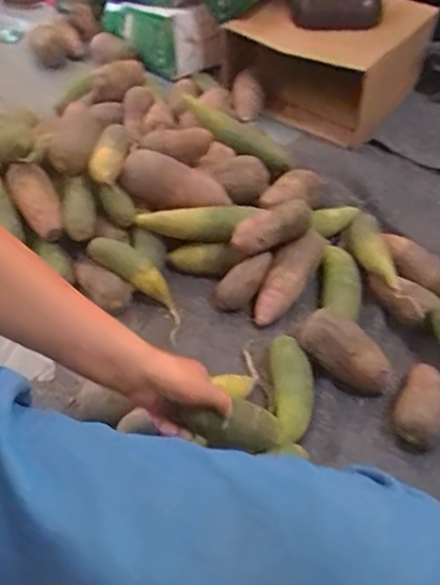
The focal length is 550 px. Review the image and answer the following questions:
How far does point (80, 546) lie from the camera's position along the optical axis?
0.23 m

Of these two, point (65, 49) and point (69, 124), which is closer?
point (69, 124)

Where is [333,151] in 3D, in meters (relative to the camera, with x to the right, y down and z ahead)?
(0.245, -0.303, 1.234)

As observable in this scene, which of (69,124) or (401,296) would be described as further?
(69,124)

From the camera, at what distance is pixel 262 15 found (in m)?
1.32

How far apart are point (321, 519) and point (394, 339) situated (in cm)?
73.5

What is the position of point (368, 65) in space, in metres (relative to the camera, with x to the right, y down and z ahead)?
(0.296, -0.451, 1.155)

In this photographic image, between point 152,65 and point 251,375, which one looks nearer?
point 251,375

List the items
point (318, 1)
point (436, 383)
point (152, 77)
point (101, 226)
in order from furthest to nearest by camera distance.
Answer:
1. point (152, 77)
2. point (318, 1)
3. point (101, 226)
4. point (436, 383)

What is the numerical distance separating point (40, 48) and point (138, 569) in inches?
63.26

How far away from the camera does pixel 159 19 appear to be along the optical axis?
1.35m

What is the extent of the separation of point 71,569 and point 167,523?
1.87 inches

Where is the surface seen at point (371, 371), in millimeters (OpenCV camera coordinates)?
(210, 112, 769)

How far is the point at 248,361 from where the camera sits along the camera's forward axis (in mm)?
819

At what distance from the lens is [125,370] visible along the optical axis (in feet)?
1.58

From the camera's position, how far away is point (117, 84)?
4.192ft

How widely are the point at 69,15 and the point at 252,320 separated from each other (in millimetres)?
1100

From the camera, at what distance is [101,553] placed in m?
0.22

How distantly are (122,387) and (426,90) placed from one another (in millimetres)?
1310

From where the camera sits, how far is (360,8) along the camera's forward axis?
4.085 feet

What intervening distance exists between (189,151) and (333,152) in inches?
14.82

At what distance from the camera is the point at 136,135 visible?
3.505 ft

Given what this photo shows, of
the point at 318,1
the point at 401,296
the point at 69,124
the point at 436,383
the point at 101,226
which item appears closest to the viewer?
the point at 436,383
